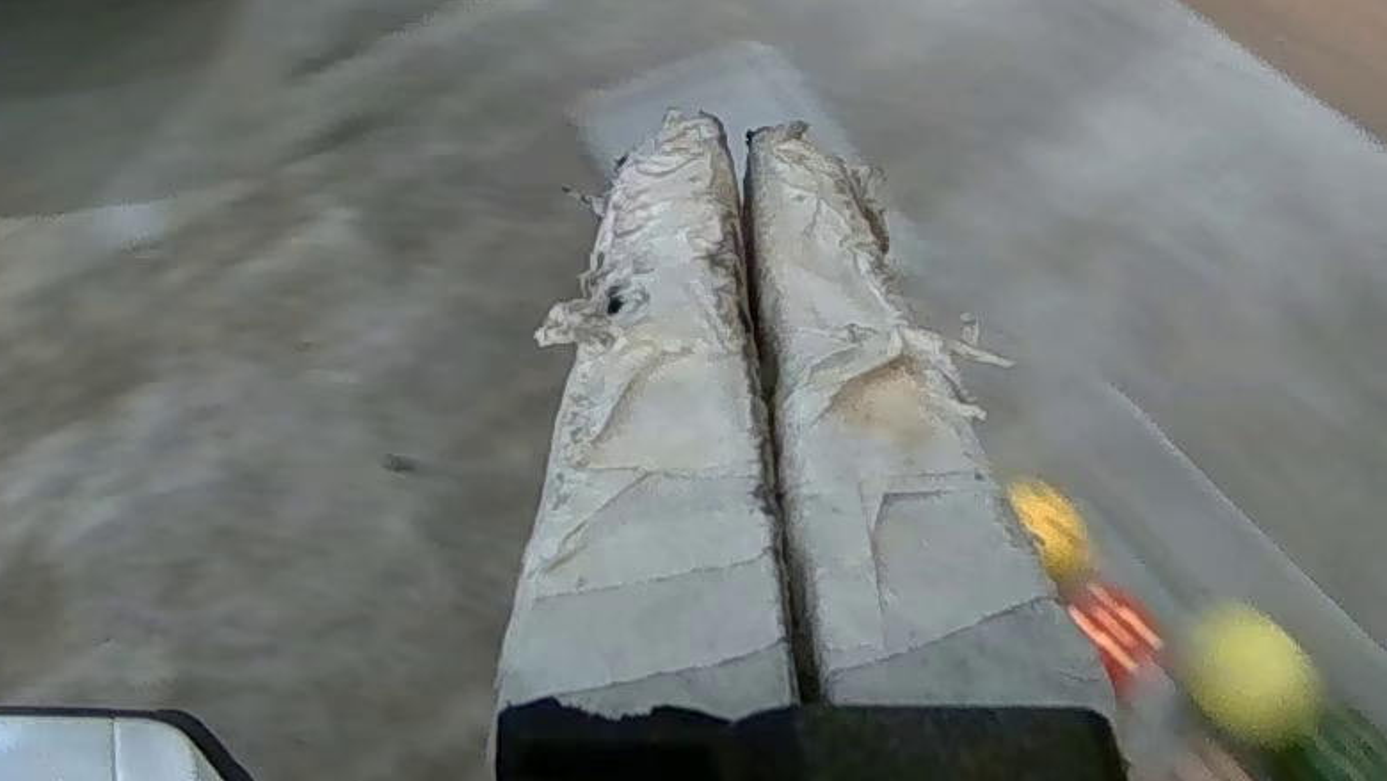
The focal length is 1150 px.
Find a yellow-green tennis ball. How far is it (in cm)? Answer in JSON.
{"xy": [1245, 668], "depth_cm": 61.9}
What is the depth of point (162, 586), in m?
0.749
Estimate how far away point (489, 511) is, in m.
0.766
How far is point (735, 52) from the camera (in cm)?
102.3
